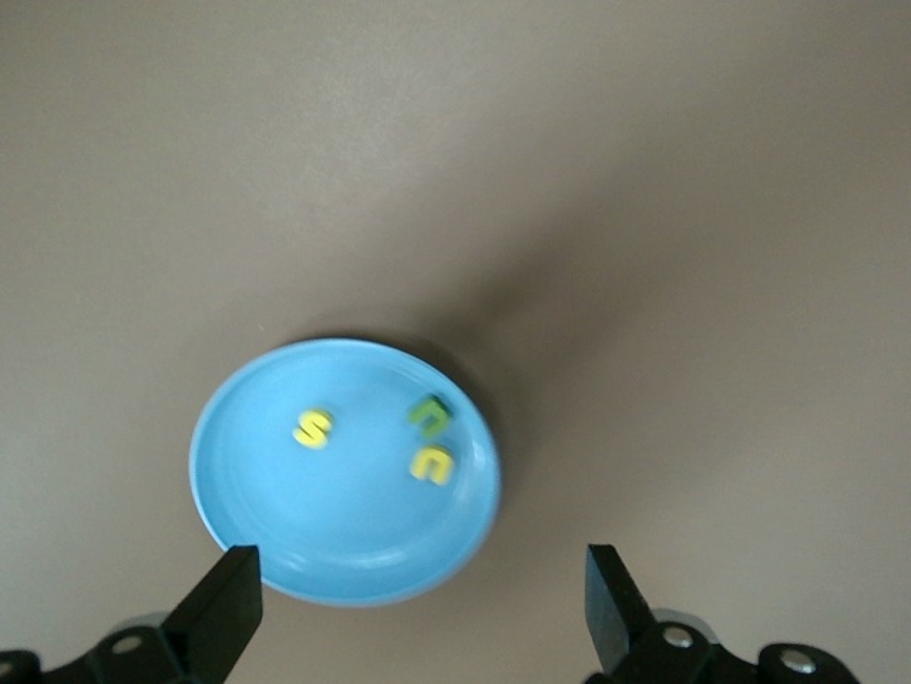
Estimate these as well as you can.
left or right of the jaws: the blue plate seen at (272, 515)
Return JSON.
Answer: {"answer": "left"}
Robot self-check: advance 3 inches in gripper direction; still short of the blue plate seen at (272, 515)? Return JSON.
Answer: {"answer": true}
